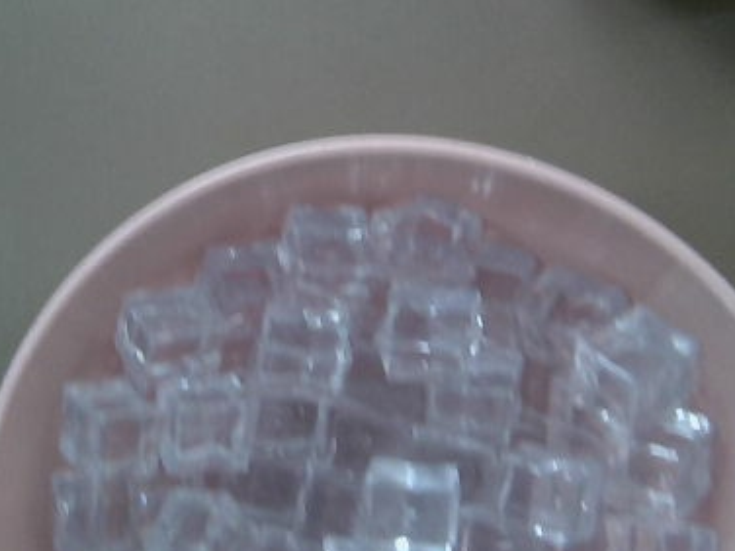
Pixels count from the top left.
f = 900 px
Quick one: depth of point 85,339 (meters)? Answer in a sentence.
The range from the camera to point 85,339 is 0.234 m.
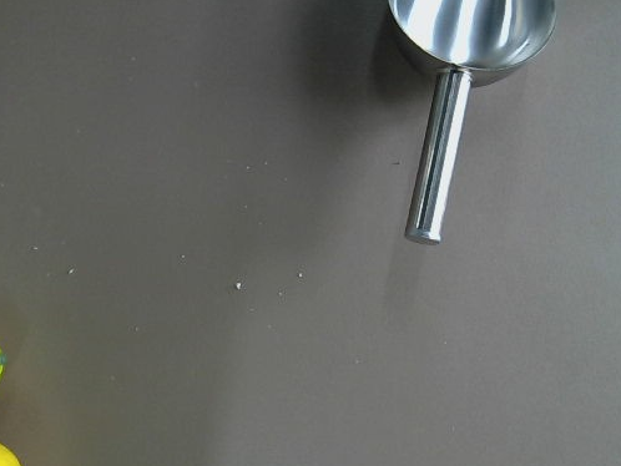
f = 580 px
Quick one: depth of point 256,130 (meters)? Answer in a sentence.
The range from the camera to point 256,130 is 0.351 m.
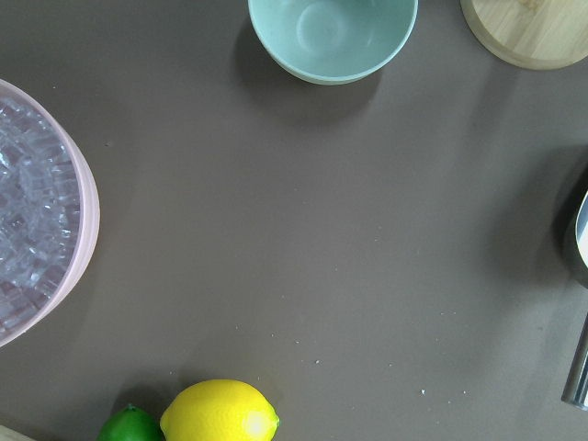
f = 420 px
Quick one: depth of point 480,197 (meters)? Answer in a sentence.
The range from the camera to point 480,197 is 0.390 m.
